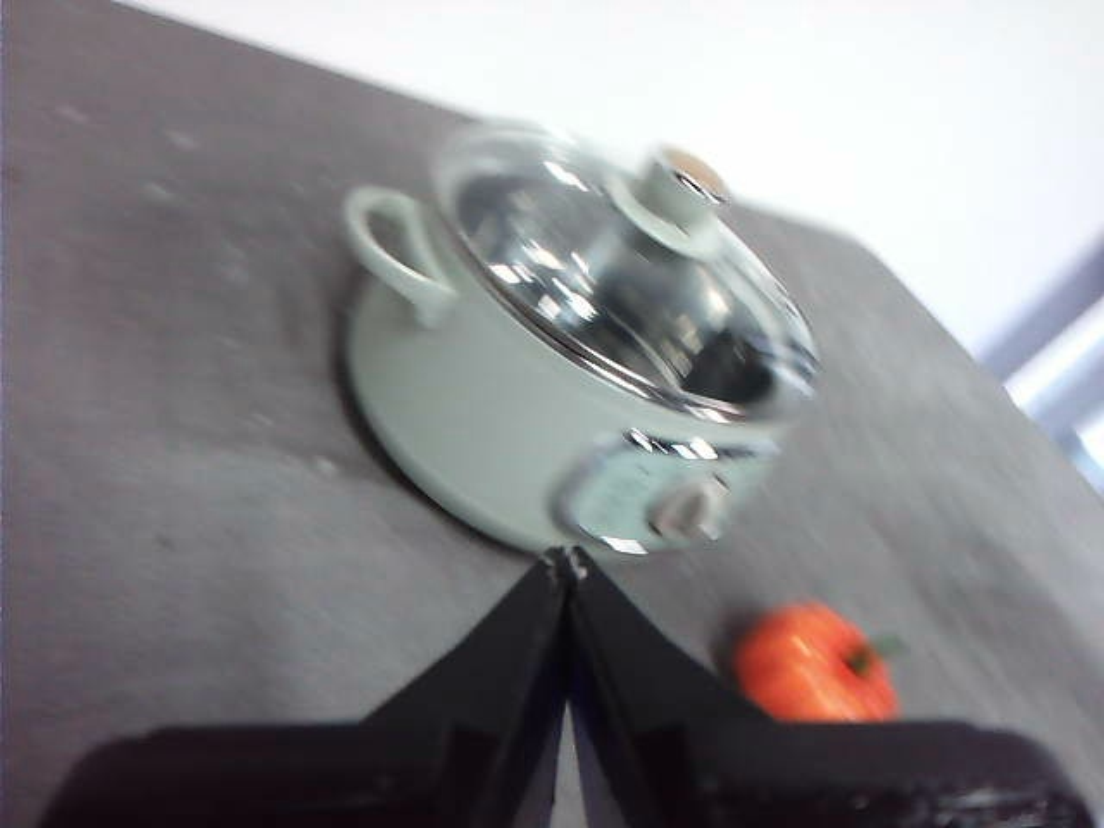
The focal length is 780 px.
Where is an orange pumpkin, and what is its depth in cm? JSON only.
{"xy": [806, 664], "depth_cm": 40.3}
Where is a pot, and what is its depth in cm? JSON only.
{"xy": [580, 363], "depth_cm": 33.2}
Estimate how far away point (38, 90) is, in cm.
51.1
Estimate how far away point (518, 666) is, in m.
0.09
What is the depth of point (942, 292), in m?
1.33
